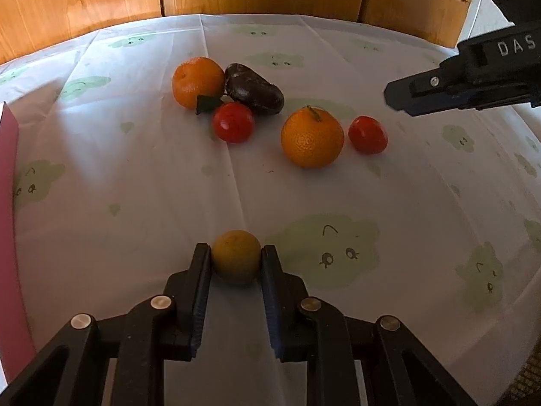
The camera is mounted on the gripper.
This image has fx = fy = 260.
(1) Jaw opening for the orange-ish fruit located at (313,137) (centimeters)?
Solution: 3.8cm wide.
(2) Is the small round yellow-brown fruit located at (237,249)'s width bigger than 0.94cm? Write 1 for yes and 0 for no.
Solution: 1
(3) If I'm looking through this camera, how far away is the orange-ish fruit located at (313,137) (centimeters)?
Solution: Estimated at 14.5cm.
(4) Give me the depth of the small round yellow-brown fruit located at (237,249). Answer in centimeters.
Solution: Somewhere near 10.8cm.
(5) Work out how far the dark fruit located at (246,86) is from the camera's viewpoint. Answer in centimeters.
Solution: Somewhere near 17.2cm.
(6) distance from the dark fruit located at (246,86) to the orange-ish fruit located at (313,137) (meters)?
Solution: I'd say 0.061m.
